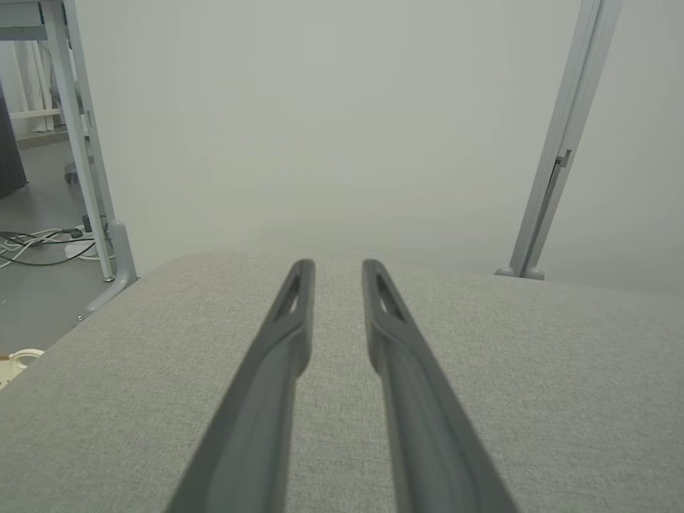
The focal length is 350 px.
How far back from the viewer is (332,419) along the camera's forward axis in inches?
10.39

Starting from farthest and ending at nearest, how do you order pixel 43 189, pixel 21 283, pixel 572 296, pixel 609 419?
pixel 43 189
pixel 21 283
pixel 572 296
pixel 609 419

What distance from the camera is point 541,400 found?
0.279 m

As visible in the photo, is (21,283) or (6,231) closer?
(21,283)

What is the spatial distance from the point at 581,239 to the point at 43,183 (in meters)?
2.472

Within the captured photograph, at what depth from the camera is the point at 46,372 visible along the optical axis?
307mm

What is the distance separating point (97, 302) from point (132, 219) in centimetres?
23.1

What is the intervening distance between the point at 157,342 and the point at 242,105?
0.549 metres

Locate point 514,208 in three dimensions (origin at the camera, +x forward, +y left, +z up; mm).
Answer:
(715, -361, 100)

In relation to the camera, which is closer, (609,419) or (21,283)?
(609,419)

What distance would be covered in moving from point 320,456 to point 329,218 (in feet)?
1.970

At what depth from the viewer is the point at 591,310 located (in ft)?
1.328

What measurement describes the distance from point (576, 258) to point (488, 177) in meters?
0.284

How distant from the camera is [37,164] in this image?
2244 millimetres

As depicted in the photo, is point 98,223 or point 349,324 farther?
point 98,223

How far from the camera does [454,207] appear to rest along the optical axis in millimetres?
736

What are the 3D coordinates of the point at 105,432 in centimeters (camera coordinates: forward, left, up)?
(25.3, 17.1, -12.8)

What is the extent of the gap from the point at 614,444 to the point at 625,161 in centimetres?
62.8

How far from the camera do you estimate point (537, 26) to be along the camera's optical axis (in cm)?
57.1

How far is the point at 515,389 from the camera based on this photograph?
0.946 ft

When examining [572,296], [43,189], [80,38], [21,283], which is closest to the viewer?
[572,296]

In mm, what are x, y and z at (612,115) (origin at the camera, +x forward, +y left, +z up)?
(618, -506, 263)

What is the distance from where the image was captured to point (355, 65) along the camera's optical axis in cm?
64.7
